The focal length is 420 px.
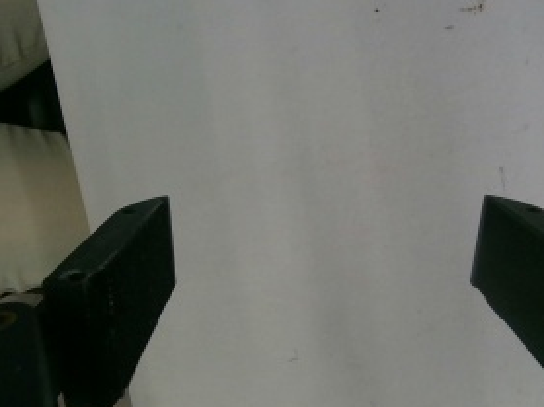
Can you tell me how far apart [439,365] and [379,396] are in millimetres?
40

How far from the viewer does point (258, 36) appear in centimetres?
23.6

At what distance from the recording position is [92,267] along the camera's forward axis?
0.070m

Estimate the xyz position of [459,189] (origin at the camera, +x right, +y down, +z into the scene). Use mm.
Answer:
(106, -8, 236)

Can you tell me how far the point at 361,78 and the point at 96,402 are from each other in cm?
20.8

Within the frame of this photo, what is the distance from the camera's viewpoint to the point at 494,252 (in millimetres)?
96

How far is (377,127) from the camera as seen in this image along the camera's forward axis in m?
0.235

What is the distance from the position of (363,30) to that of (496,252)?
175 mm

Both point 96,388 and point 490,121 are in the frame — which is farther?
point 490,121

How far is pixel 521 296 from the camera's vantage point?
86mm

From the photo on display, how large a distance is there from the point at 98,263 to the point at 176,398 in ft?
0.686

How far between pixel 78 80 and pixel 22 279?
23.0 centimetres

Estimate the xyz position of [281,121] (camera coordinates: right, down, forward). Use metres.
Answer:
(0.006, -0.046, 0.238)

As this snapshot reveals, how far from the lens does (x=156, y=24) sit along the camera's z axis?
0.782 feet

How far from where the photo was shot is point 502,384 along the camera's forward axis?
24.2 centimetres

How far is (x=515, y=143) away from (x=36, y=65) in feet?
1.379

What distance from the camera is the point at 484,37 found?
230mm

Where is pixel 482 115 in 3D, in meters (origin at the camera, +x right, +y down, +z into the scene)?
(0.118, -0.049, 0.232)

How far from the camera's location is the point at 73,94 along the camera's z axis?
24.3 centimetres
